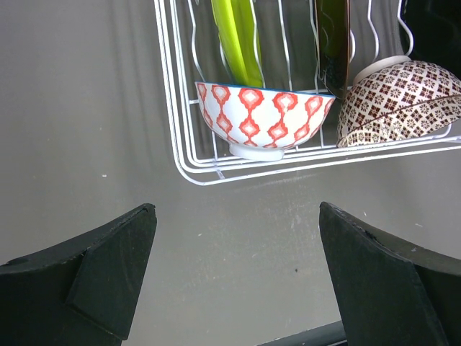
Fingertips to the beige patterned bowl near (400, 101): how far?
Roughly 180 mm.
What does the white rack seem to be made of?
It seems to be made of coated metal wire.
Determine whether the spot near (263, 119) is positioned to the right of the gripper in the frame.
yes
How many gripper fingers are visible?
Two fingers
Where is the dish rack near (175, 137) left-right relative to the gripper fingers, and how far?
Around 67 mm to the left.
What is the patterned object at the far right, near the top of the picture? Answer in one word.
Bowl
